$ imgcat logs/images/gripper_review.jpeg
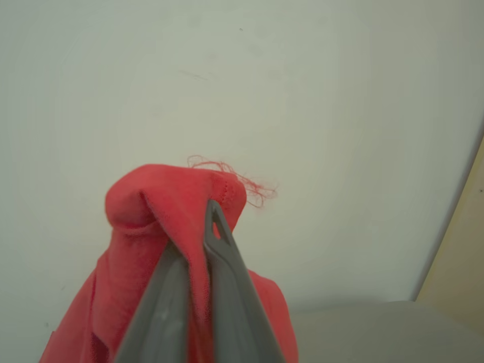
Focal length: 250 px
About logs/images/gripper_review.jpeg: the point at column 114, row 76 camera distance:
14.0 inches
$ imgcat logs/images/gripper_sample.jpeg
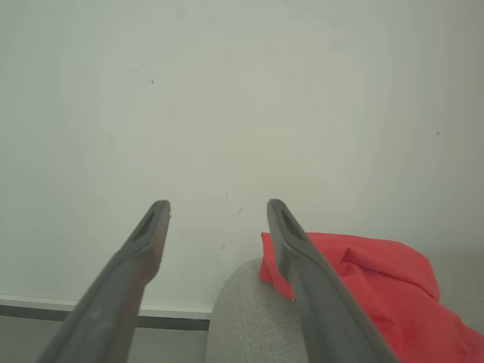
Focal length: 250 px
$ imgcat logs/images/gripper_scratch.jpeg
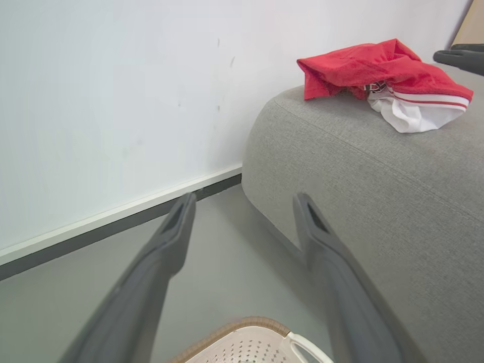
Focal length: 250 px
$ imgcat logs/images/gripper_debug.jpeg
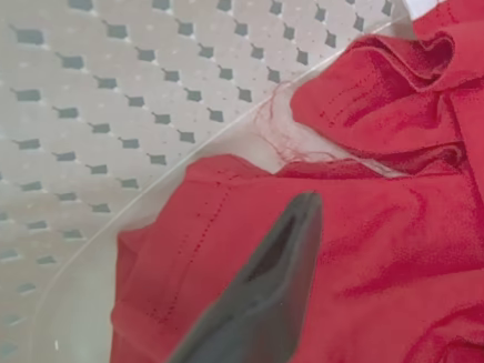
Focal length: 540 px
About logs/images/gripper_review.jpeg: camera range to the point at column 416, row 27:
19.5 inches
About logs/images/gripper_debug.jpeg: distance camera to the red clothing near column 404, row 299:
7.0 inches
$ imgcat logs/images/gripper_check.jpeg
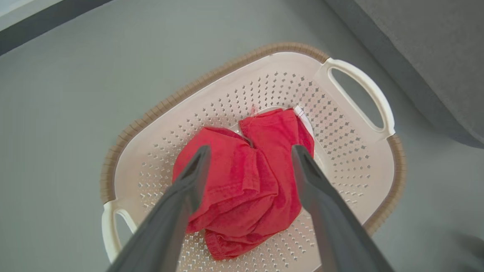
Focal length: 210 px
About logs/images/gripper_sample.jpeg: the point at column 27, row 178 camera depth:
18.0 inches
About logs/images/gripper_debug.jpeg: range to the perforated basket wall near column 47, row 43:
5.4 inches
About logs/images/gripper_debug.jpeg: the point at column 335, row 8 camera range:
7.4 inches
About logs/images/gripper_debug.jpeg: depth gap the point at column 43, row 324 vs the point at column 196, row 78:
1.5 inches
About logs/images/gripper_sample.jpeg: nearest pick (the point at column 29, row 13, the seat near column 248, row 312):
The seat near column 248, row 312
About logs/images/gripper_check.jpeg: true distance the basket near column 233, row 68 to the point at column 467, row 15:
10.6 inches
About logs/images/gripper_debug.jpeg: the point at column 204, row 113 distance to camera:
8.0 inches
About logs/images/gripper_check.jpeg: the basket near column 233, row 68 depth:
9.5 inches
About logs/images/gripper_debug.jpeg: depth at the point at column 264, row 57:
7.6 inches
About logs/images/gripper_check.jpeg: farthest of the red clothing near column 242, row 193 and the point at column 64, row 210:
The point at column 64, row 210
